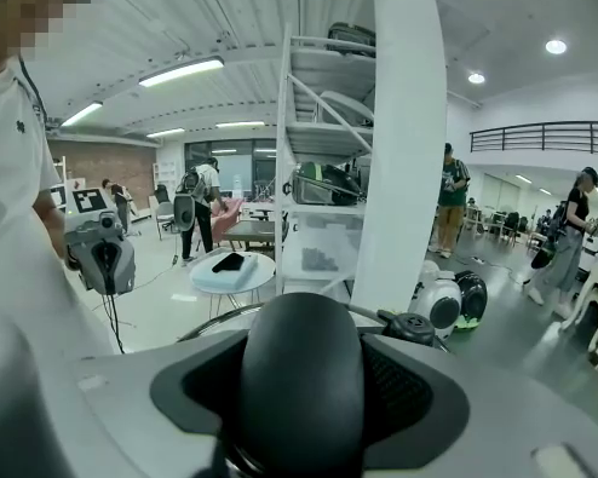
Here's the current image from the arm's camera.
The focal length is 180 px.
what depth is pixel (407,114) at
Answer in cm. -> approximately 58.5 cm
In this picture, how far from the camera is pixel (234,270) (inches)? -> approximately 36.7 in
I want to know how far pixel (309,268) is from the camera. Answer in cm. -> approximately 116.4 cm
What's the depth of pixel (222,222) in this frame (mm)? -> approximately 2728 mm
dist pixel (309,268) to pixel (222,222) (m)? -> approximately 2.055 m
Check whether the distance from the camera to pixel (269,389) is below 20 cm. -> yes
